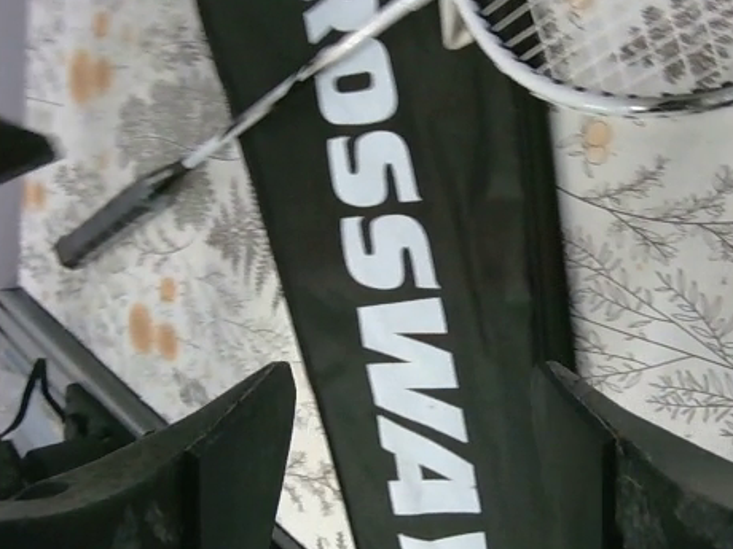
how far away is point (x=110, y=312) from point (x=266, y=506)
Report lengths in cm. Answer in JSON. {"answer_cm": 45.3}
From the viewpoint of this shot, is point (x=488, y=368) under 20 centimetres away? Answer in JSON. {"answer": false}
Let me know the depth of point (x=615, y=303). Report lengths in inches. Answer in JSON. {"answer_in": 9.1}
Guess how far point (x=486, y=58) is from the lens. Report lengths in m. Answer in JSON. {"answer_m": 0.257}
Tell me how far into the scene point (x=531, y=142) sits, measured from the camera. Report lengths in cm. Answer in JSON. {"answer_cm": 24.5}
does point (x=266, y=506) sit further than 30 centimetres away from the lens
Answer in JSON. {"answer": false}
